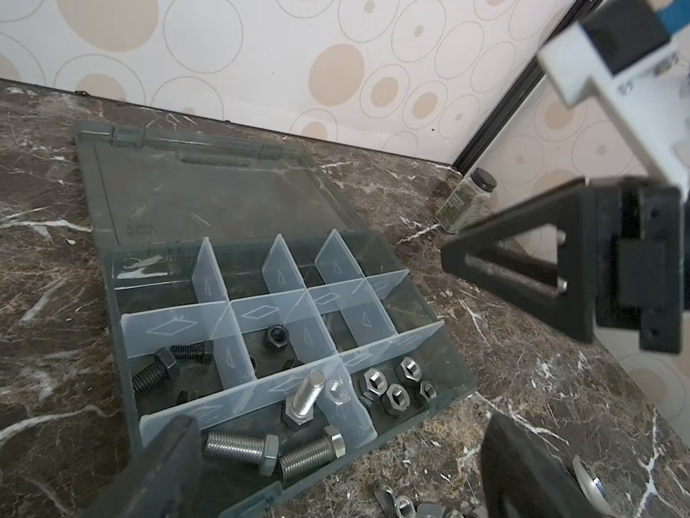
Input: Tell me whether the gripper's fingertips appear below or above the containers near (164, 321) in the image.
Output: Below.
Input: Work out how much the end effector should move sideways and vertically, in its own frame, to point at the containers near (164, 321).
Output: Left: 4.8 inches, down: 3.7 inches.
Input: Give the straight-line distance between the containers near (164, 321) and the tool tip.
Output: 8.6 inches.
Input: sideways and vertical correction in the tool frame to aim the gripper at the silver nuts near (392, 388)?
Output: Right: 2.1 inches, down: 8.1 inches.
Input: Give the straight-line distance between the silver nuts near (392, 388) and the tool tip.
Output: 11.4 inches.
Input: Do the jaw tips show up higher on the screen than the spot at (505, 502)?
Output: Yes.
